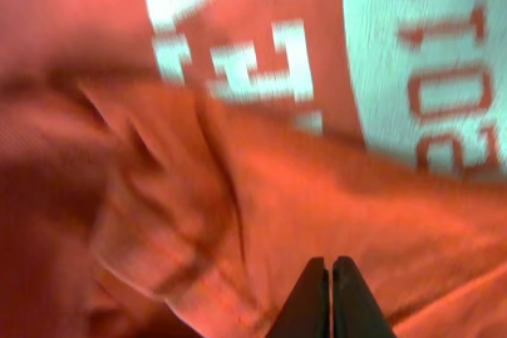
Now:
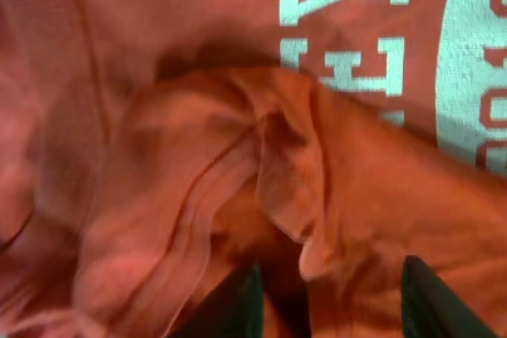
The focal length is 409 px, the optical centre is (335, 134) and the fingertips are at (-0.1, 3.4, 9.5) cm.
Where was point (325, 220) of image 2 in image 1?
[242, 269]
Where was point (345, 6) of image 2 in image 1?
out of view
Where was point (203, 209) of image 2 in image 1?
[69, 274]
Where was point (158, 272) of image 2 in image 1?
out of view
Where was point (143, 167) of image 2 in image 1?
out of view
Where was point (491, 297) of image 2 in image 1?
[476, 332]
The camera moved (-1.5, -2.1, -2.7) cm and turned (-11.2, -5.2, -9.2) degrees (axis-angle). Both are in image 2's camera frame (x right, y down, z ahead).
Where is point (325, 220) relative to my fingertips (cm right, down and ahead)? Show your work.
Match in image 1: (242, 269)
Lens distortion: small
Corrected for the turn = (242, 269) rotated by (11.2, 5.2, 9.2) degrees = (270, 171)
Disparity in x = 270 - 325 = -55 px
Pixels from centre = 270 - 335 = -65 px
Depth = (focal length × move right - pixels from centre × move ahead) / disparity = (409 × (-1.5) - (-65) × (-2.7)) / (-55) = (-613.5 - 175.5) / (-55) = -789 / (-55) = 14.3 cm
Right of the camera = (x - centre x) × depth / focal length = (325 - 335) × 14.3 / 409 = -0.3 cm
Down from the camera = (y - centre y) × depth / focal length = (220 - 134) × 14.3 / 409 = 3.0 cm
Offset = (right, down, depth) - fingertips = (-0.3, 3.0, 14.3) - (-0.1, 3.4, 9.5) = (-0.2, -0.4, 4.8) cm
Would closing now pinch that exact spot? no
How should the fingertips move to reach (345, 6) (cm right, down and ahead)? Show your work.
Match in image 1: out of view, so can't triangulate
Depth by eye ≈ 13.0 cm
Right of the camera = (x - centre x) × depth / focal length = (345 - 335) × 13.0 / 409 = 0.3 cm
Down from the camera = (y - centre y) × depth / focal length = (6 - 134) × 13.0 / 409 = -4.1 cm
Offset = (right, down, depth) - fingertips = (0.3, -4.1, 13.0) - (-0.1, 3.4, 9.5) = (0.4, -7.5, 3.5) cm
Would closing now pinch that exact spot? no
